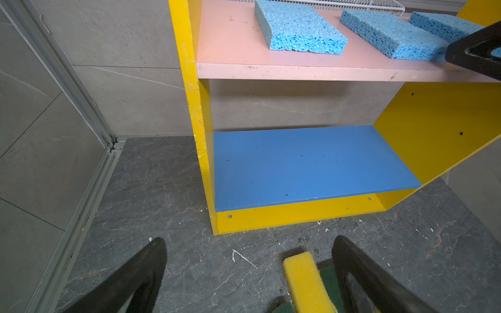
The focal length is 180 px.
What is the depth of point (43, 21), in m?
0.394
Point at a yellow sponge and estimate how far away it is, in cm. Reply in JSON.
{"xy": [305, 282], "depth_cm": 37.7}
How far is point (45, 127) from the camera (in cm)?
42.0
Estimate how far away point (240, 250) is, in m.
0.427
